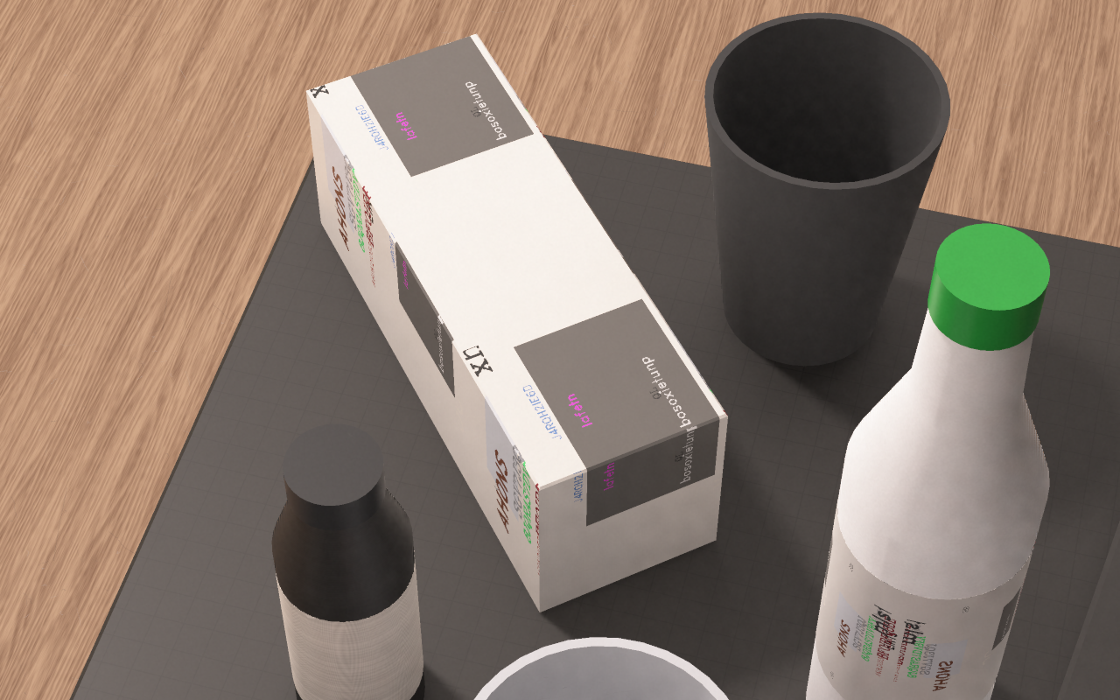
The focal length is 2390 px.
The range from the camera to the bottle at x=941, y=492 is 0.674 m.
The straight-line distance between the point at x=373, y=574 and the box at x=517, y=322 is 0.126 m.
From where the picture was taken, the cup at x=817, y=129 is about 0.893 m away.
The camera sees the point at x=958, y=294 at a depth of 0.625 m.
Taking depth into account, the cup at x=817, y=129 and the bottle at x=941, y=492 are 0.251 m apart.
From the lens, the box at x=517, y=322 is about 0.818 m away.
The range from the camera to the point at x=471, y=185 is 0.857 m.
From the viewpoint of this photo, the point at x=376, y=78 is 0.890 m away.
